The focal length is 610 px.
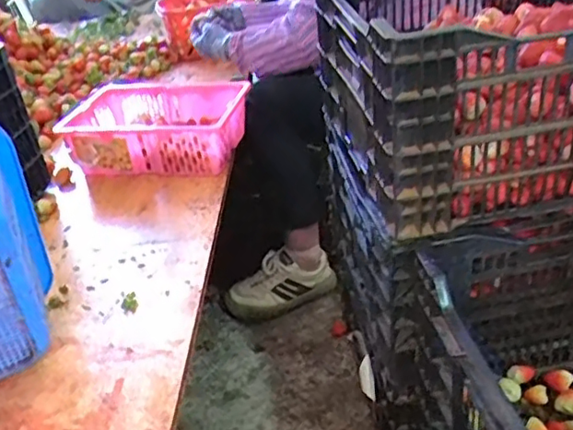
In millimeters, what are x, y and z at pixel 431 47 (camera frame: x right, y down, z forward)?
(127, -146, 535)

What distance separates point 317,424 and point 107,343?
498 millimetres

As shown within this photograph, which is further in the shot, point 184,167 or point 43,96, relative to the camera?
point 43,96

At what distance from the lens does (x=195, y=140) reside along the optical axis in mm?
932

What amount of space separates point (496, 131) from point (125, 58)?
1007mm

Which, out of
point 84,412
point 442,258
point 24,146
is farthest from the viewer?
point 24,146

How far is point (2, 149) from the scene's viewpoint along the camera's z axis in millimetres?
555

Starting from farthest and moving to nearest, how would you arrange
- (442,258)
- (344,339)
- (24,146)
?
(344,339) > (24,146) > (442,258)

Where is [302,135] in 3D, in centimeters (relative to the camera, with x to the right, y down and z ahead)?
(3.2, -15.7, 120.7)

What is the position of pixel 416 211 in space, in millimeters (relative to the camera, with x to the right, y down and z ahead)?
(138, -3, 650)

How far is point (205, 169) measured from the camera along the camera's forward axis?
3.163 ft

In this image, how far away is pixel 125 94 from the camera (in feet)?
3.56

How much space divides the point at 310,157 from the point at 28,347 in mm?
735

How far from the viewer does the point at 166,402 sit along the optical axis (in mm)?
578

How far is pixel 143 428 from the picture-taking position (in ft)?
1.81

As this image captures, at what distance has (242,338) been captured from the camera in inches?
46.12

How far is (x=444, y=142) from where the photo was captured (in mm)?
597

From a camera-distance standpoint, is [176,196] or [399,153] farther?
[176,196]

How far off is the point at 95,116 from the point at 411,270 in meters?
0.67

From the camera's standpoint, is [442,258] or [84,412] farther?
[442,258]

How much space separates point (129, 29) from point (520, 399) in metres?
1.47

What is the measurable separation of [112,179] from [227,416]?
44.8 cm

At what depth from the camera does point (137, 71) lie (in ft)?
4.49
